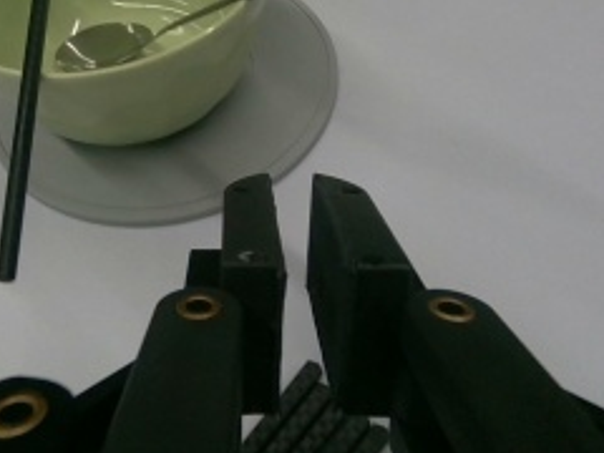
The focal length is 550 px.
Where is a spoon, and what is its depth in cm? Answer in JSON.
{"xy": [109, 44], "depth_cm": 24.1}
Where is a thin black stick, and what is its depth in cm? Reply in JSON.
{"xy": [8, 255], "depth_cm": 12.5}
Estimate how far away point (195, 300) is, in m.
0.07
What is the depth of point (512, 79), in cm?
24.3
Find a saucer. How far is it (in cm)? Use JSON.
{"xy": [152, 184], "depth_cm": 21.7}
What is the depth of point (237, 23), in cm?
17.8
